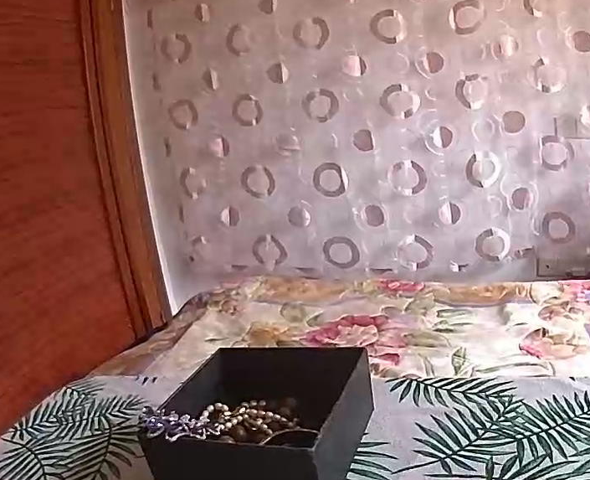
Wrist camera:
Question: Estimate depth: pixel (38,373). Give it in m. Answer in JSON.
Answer: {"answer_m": 1.08}

Question: How far away does pixel (479,109) sit from the point where this was shot, in m? Answer in JSON.
Answer: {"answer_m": 1.94}

Question: Given pixel (84,70) and pixel (566,10), return the one farther from the camera. Answer in JSON.
Answer: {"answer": "pixel (566,10)"}

Question: i need the depth for pixel (222,59)
Give it in m. Answer in JSON.
Answer: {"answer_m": 2.20}

